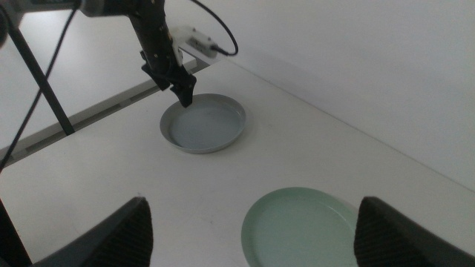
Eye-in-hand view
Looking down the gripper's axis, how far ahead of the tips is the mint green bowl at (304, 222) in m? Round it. 0.35
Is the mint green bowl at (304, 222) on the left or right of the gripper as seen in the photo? right
